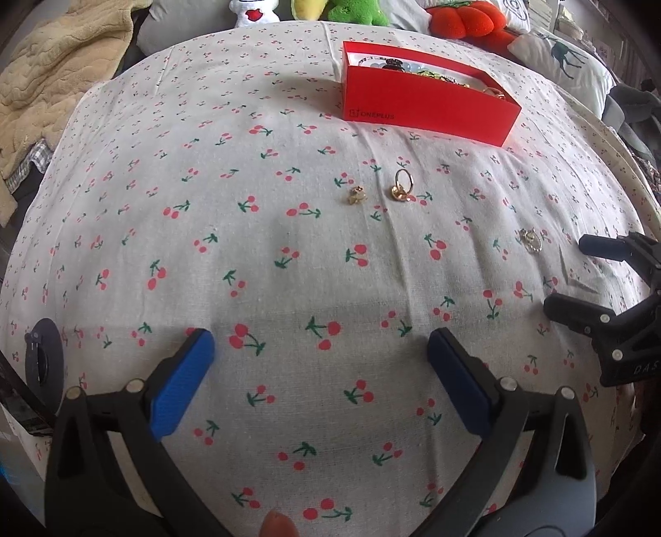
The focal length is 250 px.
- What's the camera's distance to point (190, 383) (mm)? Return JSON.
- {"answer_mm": 76}
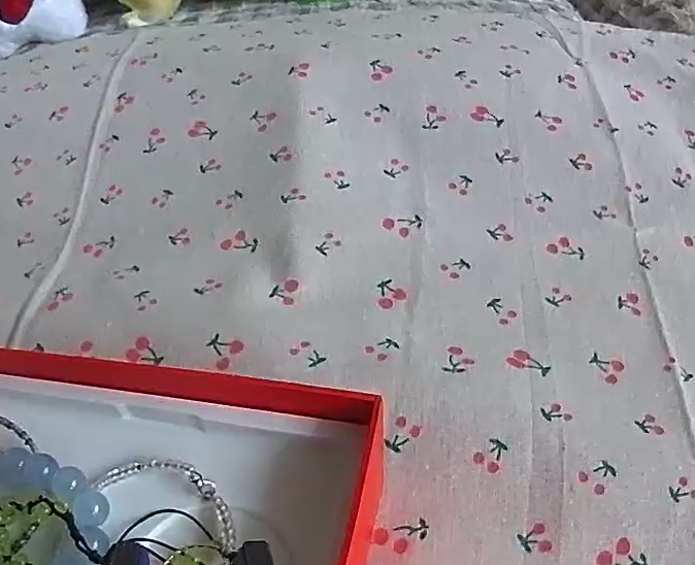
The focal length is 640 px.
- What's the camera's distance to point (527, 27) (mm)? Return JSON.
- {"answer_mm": 388}
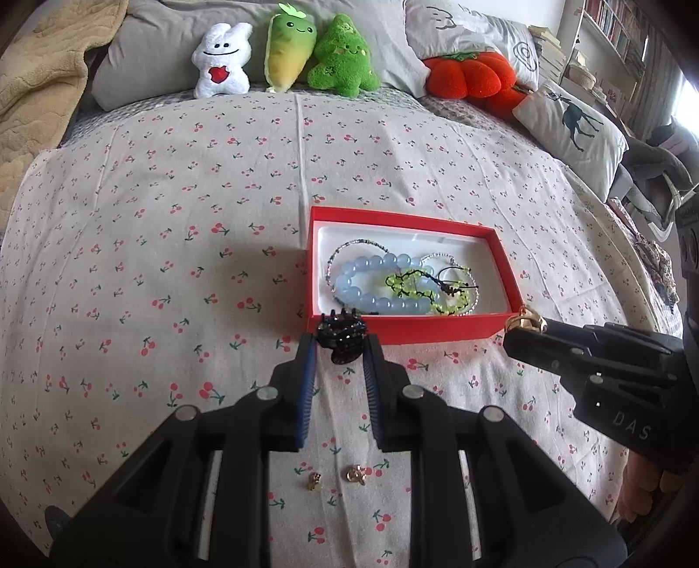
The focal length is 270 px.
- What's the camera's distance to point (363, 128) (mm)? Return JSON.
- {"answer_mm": 344}
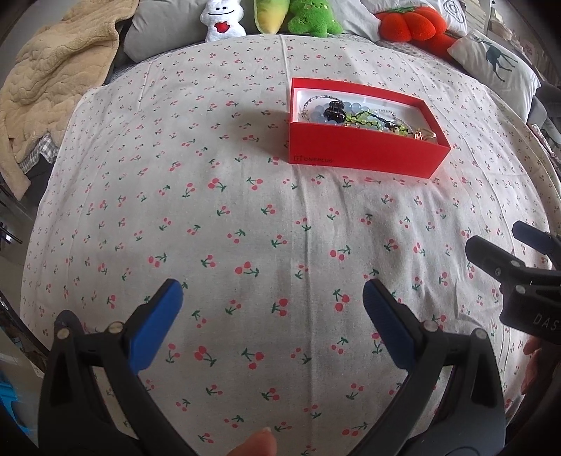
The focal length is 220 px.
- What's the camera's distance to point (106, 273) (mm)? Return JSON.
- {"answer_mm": 165}
